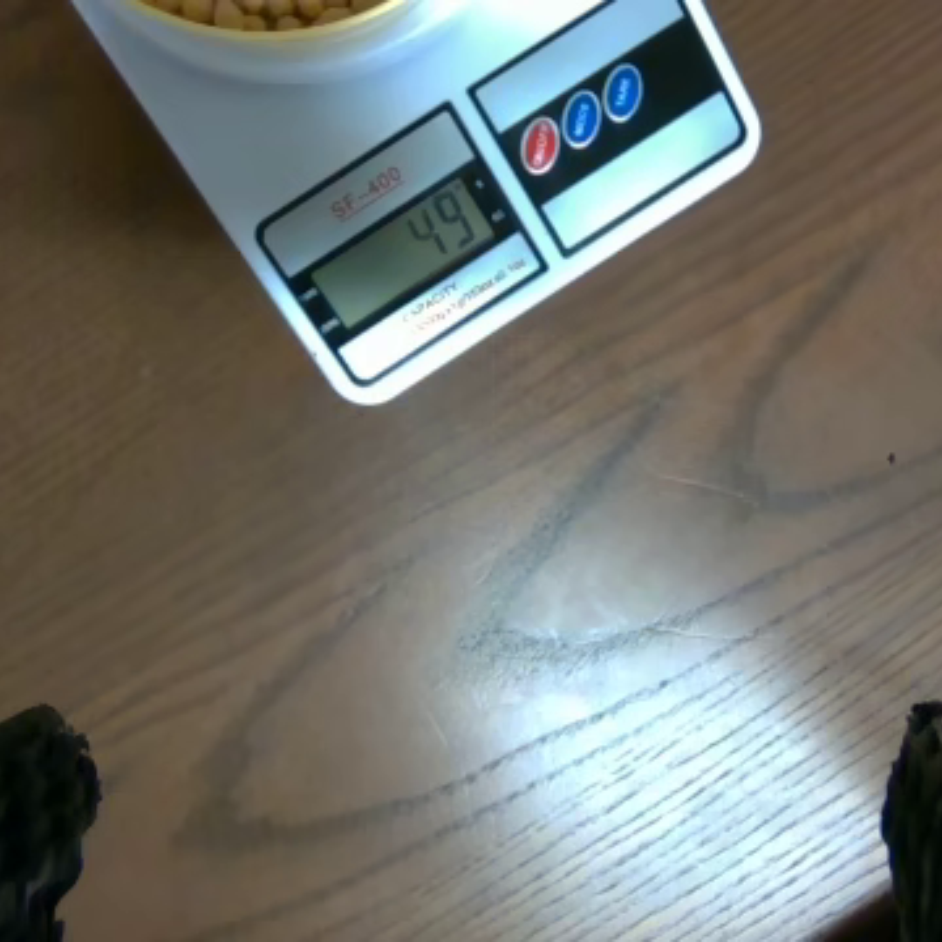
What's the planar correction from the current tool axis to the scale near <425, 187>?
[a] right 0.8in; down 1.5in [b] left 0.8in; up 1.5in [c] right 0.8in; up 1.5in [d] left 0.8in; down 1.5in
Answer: b
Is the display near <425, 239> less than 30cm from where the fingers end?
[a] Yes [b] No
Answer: a
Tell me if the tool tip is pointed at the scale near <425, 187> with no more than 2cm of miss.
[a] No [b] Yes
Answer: a
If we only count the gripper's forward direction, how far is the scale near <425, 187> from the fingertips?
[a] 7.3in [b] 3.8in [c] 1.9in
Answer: a
